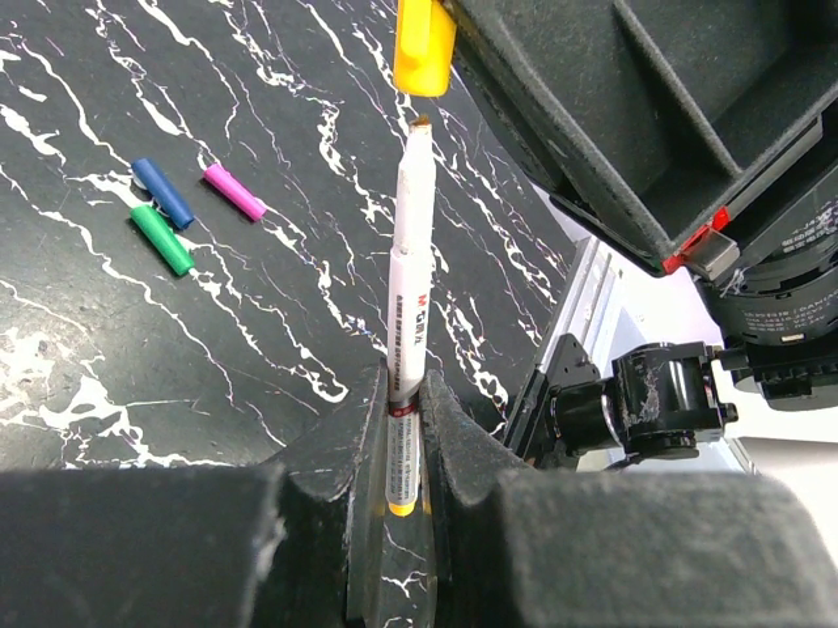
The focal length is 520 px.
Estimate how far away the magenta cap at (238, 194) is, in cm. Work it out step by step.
Actual size ≈ 4.2 cm
Edges: (208, 168), (262, 215)
Size in the image = sqrt((262 - 208)^2 + (215 - 168)^2) = 72 px
Distance from the camera = focal length * actual size / size in the image = 520 * 4.2 / 72 = 30.3 cm
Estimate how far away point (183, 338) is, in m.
0.278
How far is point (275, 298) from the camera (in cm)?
32.4
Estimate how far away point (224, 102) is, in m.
0.343
